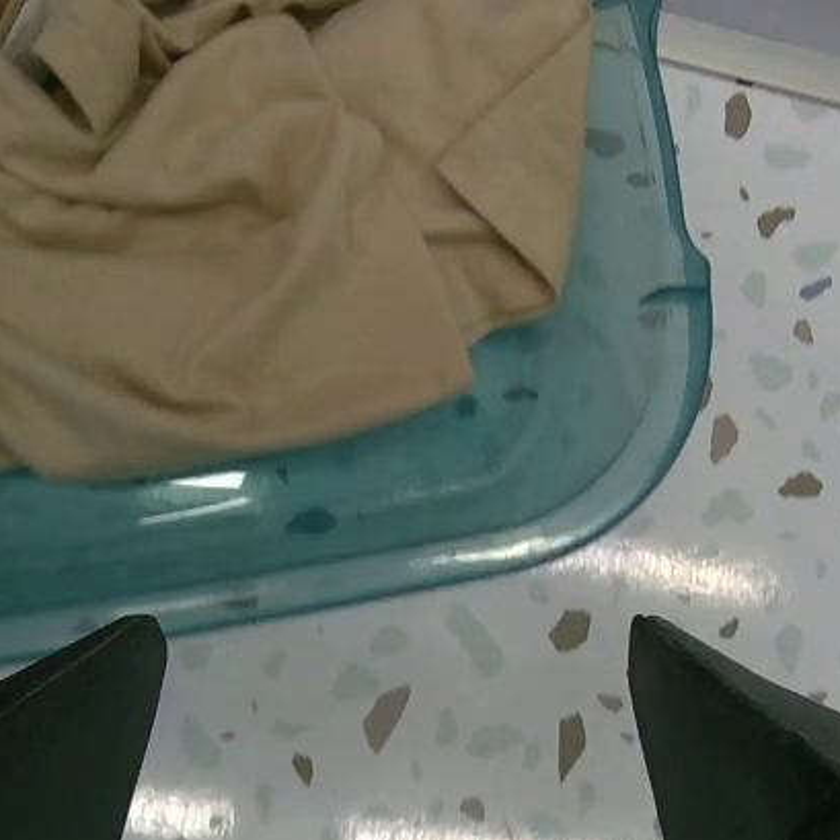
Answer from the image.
- jaw tips to the crumpled tan t-shirt at (157, 228) forward along the approach axis (cm): 16.7
- TCP lateral offset to the teal tub at (385, 514) (cm; count right as positive): -1.1
- sideways offset of the crumpled tan t-shirt at (157, 228) from fingertips (cm; count right as positive): -8.5
